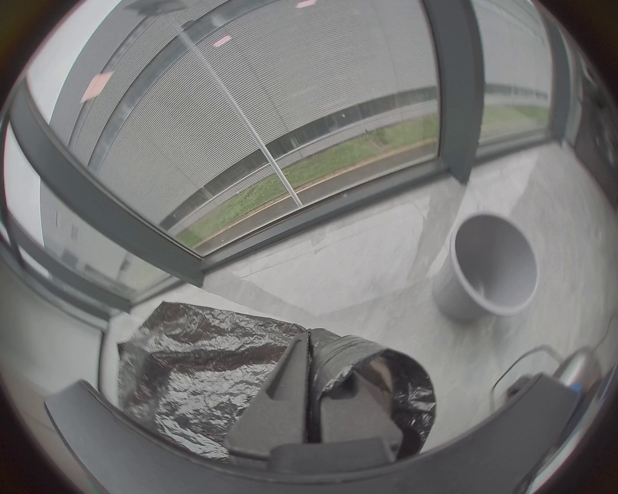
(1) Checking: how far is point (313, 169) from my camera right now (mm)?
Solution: 620 mm.
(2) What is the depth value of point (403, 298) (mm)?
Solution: 467 mm.
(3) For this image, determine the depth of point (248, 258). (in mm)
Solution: 815 mm.
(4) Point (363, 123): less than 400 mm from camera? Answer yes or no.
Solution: No.
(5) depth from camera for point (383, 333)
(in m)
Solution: 0.439 m.
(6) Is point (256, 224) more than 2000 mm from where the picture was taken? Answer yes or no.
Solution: No.
